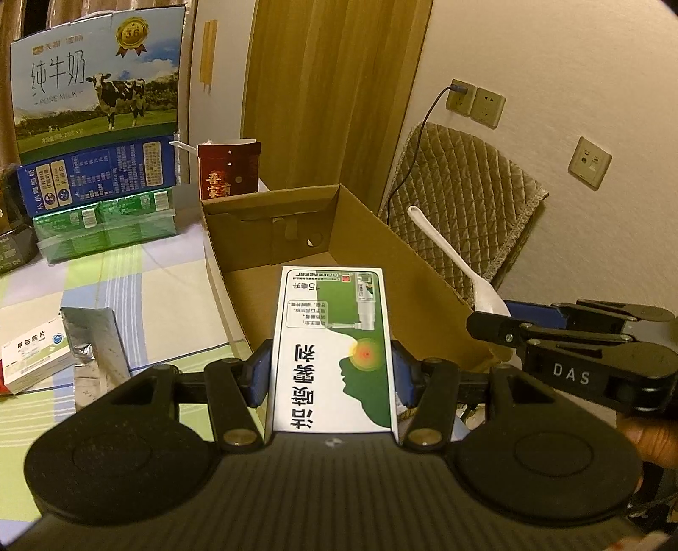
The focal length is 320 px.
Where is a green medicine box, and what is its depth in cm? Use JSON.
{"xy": [333, 347], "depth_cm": 13.7}
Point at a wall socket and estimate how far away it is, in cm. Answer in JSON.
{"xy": [461, 98], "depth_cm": 70.3}
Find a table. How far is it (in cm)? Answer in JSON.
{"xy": [169, 296], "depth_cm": 41.3}
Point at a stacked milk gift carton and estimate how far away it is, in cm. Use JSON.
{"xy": [95, 80], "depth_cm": 28.0}
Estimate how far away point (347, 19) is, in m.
0.585
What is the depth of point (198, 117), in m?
1.069
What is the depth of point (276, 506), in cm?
4.1
